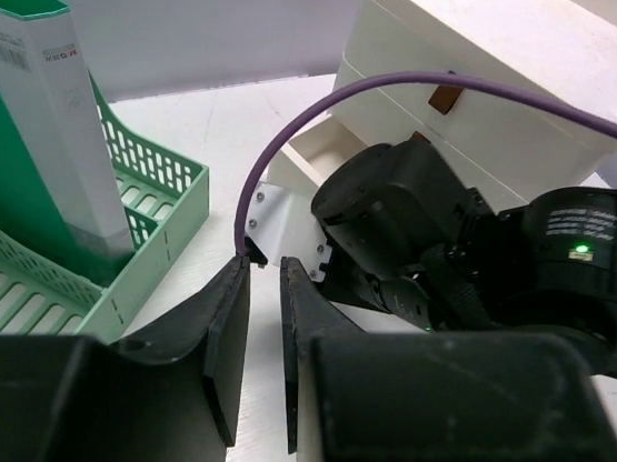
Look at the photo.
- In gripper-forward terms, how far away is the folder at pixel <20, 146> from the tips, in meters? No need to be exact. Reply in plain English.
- Only counting the approach direction, the folder at pixel <20, 146> is forward of the fingertip plane by 0.13 m.
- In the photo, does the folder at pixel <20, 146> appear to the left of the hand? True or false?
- true
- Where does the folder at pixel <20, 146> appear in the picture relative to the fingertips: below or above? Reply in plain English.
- The folder at pixel <20, 146> appears above the fingertips in the picture.
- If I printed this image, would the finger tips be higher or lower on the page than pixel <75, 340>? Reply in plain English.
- The finger tips are higher in the image.
